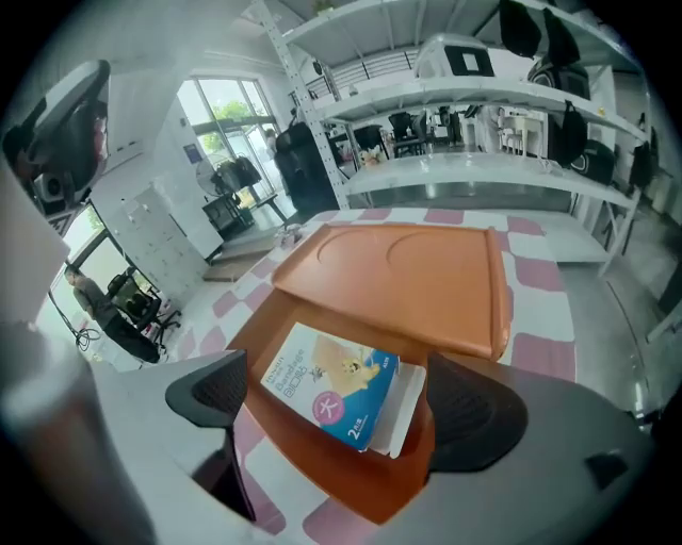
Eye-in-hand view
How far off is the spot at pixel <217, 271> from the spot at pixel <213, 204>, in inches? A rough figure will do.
My estimate is 62 inches.

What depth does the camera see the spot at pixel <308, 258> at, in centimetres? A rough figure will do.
The depth is 23 centimetres.

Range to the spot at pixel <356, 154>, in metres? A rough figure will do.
1.04 metres or so.

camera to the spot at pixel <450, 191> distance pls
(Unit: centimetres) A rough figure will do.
Looks like 111 centimetres.

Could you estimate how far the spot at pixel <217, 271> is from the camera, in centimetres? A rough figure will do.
Roughly 213 centimetres from the viewpoint.

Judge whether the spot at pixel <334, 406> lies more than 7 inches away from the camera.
no

